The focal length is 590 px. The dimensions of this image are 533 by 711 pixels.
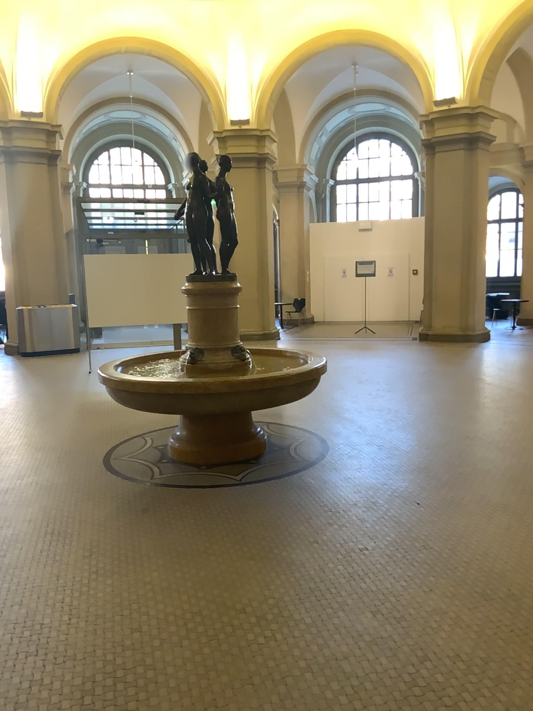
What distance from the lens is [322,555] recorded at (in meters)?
3.21

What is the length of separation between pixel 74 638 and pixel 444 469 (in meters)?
2.91

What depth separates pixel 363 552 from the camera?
10.6ft

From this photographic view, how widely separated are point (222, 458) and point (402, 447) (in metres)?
1.53

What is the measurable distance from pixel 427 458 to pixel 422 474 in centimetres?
37

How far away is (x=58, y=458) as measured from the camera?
4.98m

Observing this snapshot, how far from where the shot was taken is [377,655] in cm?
237

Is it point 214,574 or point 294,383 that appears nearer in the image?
point 214,574

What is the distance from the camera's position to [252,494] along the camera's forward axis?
4133mm

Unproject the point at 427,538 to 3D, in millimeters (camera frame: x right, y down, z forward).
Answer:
(927, 1092, 3363)

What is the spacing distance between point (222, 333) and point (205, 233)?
2.77 feet

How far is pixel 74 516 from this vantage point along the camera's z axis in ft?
12.4

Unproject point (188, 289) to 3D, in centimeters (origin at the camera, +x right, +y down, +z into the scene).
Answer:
(-64, -49, 492)

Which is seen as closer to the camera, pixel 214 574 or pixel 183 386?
pixel 214 574

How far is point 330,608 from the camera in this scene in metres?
2.70

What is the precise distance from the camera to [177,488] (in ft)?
14.0

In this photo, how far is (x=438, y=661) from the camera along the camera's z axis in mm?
2326

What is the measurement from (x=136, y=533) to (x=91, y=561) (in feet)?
1.23

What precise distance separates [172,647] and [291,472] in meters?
2.20

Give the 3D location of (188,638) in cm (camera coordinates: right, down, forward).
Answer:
(-33, 124, 251)
